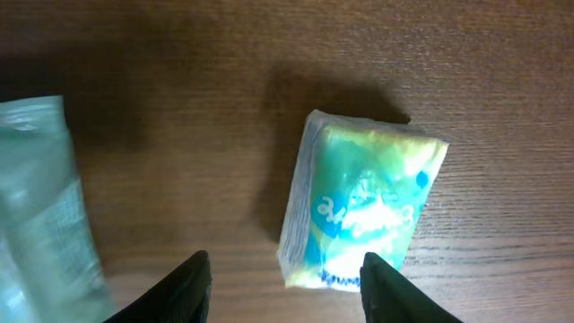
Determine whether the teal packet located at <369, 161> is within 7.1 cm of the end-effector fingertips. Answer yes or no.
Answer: Yes
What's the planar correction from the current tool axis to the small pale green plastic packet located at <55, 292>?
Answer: 8.8 cm left; 2.1 cm down
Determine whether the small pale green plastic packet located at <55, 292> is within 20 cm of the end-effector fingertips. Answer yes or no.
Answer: Yes
